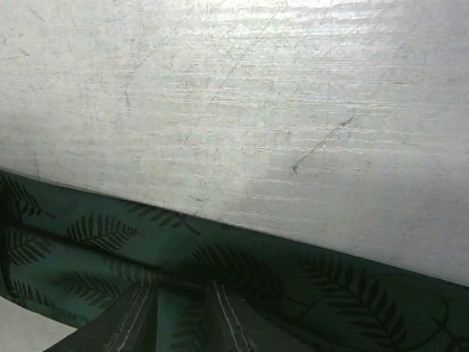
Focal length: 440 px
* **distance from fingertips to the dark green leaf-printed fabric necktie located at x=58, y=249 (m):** 0.052
